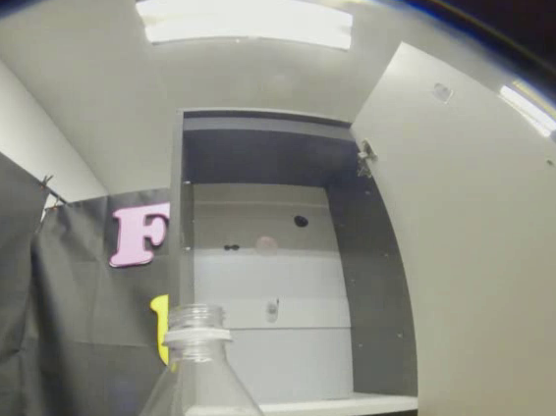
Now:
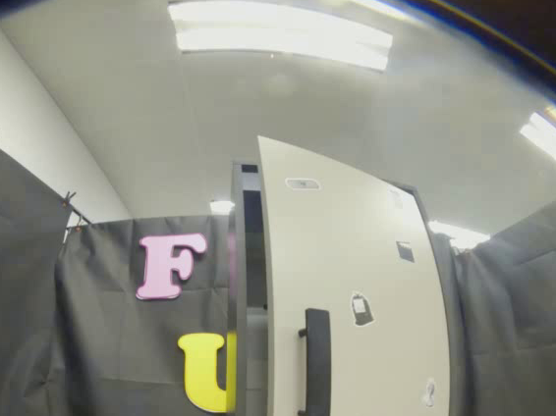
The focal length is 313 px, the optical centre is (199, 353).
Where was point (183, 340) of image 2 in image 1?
[155, 303]
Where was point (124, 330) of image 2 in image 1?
[97, 296]
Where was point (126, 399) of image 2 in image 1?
[97, 364]
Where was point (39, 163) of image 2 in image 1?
[21, 153]
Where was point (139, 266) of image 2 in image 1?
[113, 236]
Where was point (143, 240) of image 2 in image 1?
[117, 213]
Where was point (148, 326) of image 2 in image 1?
[121, 291]
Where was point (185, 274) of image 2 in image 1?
[157, 240]
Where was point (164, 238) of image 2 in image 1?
[137, 209]
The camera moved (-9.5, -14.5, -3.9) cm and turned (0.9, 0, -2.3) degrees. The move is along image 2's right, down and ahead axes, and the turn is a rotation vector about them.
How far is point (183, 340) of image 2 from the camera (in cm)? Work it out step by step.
In image 1: (155, 303)
Lens distortion: too large to triangulate
Estimated depth ≈ 116.4 cm
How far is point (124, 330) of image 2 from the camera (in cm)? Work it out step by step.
In image 1: (97, 296)
Lens distortion: too large to triangulate
Estimated depth ≈ 118.9 cm
